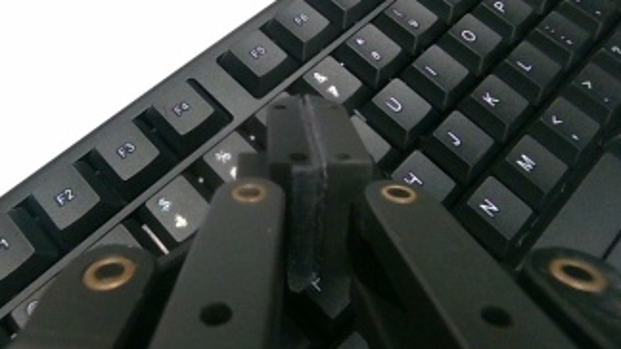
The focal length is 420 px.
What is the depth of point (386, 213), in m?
0.069
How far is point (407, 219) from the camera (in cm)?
6.8
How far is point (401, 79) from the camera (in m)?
0.127
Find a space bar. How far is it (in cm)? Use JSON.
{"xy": [587, 225], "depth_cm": 11.1}
